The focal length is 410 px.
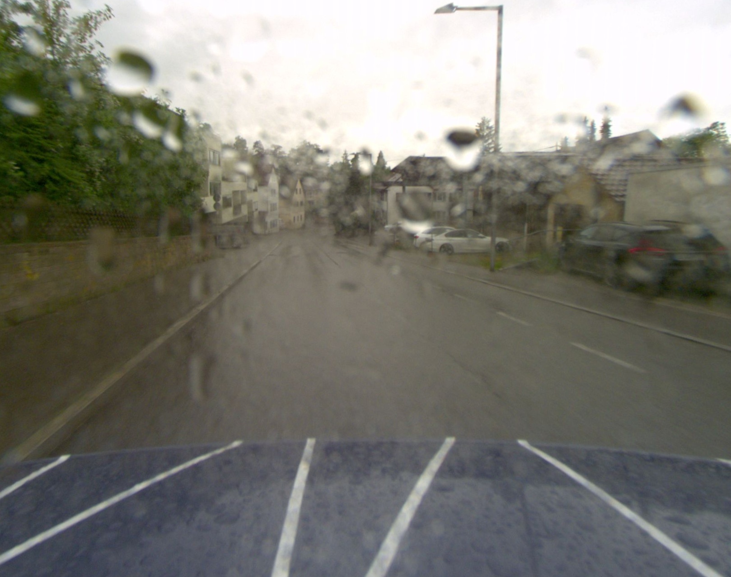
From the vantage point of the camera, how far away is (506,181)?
24.5m

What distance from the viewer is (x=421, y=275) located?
14278 millimetres

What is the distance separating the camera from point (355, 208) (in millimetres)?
62453

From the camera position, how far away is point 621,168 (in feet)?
50.0

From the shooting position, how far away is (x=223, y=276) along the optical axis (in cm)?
1303

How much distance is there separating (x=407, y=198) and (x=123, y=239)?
50.3 meters

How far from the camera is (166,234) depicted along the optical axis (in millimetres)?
13003

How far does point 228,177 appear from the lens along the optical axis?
43.6 m

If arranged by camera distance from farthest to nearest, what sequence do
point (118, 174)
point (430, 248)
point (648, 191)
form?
point (430, 248) > point (648, 191) > point (118, 174)

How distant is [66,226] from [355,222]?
50.9 metres

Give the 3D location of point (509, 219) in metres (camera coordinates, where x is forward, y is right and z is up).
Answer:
(24.42, 7.99, 4.04)

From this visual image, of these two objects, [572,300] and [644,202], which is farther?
[644,202]

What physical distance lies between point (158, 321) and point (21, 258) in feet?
7.57

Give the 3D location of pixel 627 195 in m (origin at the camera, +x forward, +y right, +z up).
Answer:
(13.82, 8.08, 3.00)

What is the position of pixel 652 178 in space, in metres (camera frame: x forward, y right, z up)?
(12.05, 7.70, 3.09)

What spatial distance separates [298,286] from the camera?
11.8 meters

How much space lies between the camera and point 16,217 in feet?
18.4

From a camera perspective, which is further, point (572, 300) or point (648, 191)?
point (648, 191)

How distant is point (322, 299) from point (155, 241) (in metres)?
5.76

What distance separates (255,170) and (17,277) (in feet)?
217

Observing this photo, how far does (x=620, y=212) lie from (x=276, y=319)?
1174cm

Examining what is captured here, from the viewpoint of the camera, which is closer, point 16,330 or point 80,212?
point 16,330

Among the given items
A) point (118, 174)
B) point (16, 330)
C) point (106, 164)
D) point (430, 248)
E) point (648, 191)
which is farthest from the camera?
point (430, 248)
